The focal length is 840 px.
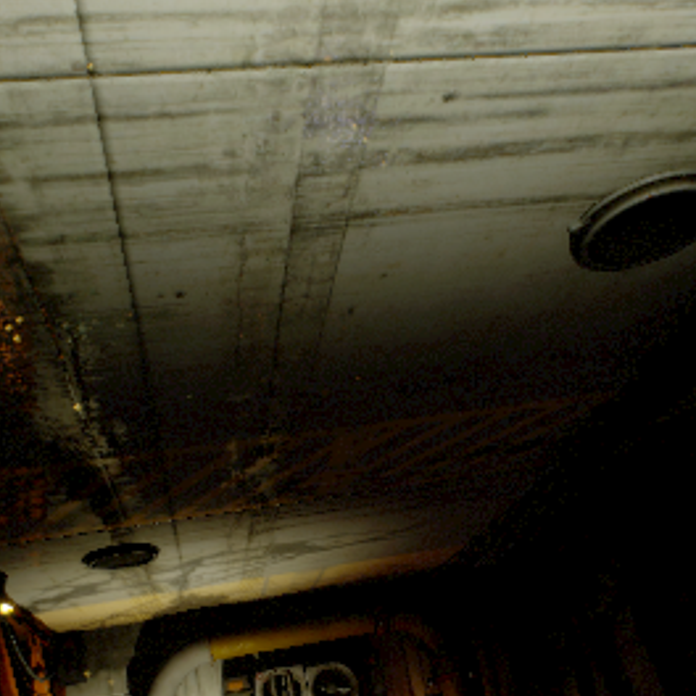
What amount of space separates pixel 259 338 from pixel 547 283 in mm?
1820

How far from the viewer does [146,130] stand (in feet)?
11.7

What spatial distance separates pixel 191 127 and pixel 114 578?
26.7 ft

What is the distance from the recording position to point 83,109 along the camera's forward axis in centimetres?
339

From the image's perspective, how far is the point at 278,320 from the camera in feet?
16.9

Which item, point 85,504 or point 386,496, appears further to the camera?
point 386,496

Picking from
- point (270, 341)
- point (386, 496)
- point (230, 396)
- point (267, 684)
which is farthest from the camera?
point (267, 684)

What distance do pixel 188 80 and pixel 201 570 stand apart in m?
8.66

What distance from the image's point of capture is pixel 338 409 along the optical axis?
6.66 meters

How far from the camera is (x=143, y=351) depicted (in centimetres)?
517

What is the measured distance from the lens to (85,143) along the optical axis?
3549 millimetres

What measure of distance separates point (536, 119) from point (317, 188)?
1017 mm

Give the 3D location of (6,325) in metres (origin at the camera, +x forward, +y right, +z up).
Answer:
(4.61, -1.84, 0.08)

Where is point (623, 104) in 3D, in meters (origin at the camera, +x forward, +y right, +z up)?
(4.02, 1.22, 1.03)

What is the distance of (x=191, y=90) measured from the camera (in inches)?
135

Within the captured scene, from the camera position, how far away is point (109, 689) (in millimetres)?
13010

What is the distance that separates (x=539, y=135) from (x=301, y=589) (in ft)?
35.9

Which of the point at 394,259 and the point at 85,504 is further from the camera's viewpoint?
the point at 85,504

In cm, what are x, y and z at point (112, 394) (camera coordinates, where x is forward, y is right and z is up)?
(561, -157, -34)

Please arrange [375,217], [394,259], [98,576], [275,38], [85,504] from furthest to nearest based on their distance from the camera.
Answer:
[98,576]
[85,504]
[394,259]
[375,217]
[275,38]

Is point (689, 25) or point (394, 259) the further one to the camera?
point (394, 259)

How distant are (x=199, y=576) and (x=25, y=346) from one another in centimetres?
710

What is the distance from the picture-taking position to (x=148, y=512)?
8134 mm
